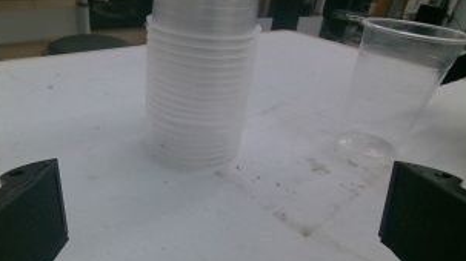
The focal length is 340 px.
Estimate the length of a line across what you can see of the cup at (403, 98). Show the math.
True span ≈ 10.5 cm
Opposite edges: (390, 156), (420, 23)
Apparent span = √((420 − 390)² + (156 − 23)²) = 136 px
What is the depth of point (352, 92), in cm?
26.2
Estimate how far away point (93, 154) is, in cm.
23.5
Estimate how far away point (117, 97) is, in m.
0.322
